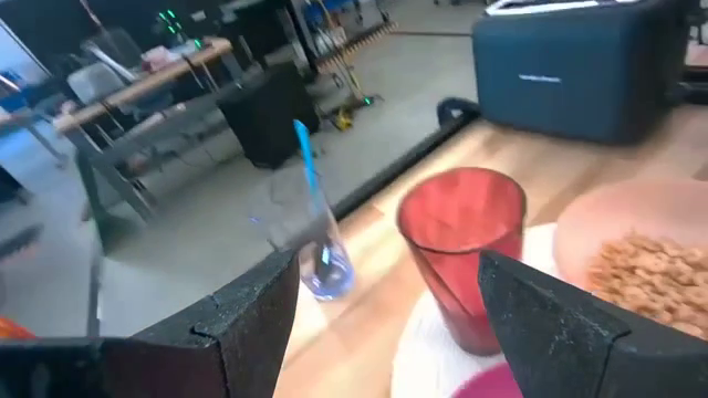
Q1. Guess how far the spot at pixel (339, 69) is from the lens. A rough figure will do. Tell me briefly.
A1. Close to 3.6 meters.

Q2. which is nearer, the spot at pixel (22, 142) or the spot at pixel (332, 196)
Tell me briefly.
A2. Looks like the spot at pixel (332, 196).

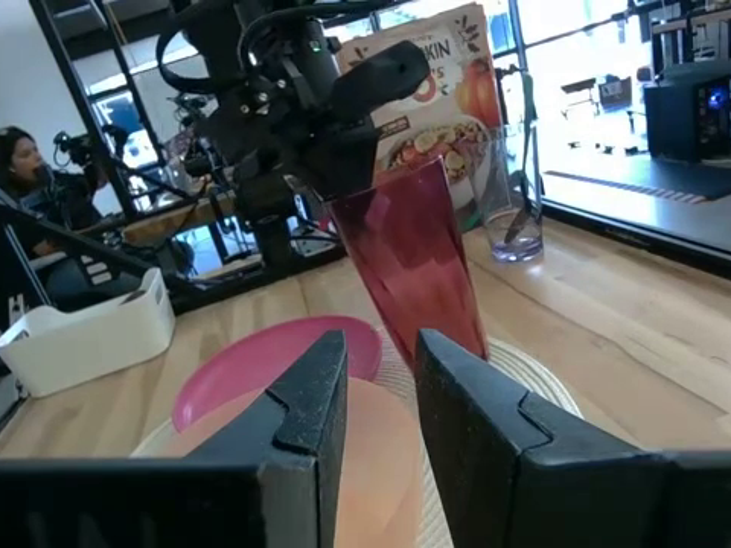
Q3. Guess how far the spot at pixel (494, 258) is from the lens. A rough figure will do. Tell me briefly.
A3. Close to 0.6 meters.

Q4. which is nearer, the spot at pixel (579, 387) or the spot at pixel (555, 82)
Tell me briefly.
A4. Looks like the spot at pixel (579, 387).

